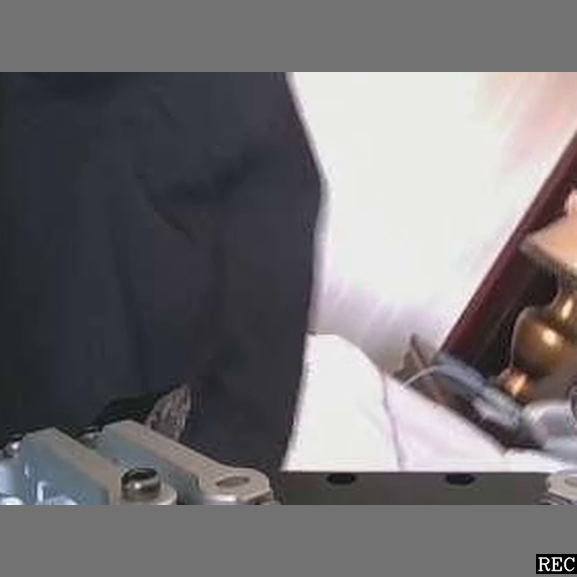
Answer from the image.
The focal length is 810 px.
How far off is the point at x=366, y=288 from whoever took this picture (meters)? 3.79
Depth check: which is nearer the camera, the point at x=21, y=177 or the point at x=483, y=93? point at x=21, y=177
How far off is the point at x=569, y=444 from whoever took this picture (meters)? 2.16
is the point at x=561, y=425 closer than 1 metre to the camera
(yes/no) no
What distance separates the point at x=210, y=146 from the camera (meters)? 0.25
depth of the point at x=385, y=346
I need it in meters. 3.87
